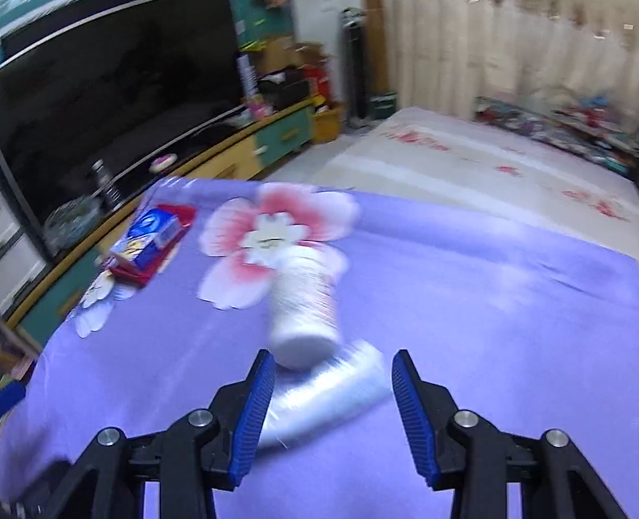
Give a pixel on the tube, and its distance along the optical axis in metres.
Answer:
[320,400], 0.173 metres

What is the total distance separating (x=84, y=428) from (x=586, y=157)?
2508 millimetres

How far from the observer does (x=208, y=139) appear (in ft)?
4.965

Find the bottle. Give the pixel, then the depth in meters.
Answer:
(302,308), 0.196 meters

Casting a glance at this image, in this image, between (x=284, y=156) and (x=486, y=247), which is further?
(x=284, y=156)

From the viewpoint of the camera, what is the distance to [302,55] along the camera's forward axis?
1795 mm

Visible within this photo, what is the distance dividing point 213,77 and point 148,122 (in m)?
0.467

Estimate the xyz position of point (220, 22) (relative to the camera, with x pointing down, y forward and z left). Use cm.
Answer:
(-138.1, 138.9, 58.4)

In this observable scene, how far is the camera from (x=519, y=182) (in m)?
1.307

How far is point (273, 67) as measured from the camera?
1686mm

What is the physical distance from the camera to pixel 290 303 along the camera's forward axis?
0.200 metres

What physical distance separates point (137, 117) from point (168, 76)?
0.901 ft

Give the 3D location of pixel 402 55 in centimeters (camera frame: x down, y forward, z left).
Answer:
(-169.8, 215.9, -65.7)

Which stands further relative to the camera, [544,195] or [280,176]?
[280,176]

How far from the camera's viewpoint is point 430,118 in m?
2.024

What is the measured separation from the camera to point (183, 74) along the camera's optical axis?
4.600ft

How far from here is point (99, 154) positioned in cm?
122.4

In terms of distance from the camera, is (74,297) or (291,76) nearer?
(74,297)

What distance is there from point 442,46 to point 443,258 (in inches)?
99.59
